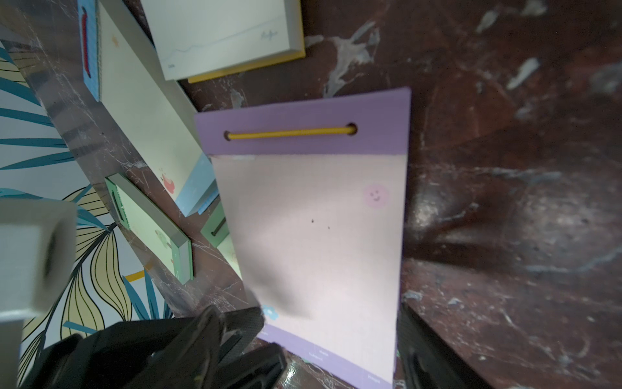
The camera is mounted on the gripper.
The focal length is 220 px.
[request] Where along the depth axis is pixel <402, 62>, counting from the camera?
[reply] 7.9cm
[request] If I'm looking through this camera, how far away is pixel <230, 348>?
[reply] 13.4cm
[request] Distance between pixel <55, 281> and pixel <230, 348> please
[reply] 9.3cm
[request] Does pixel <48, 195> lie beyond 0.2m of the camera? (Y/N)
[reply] Y
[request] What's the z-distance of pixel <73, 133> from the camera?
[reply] 35.1cm
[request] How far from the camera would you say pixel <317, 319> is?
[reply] 12.2cm
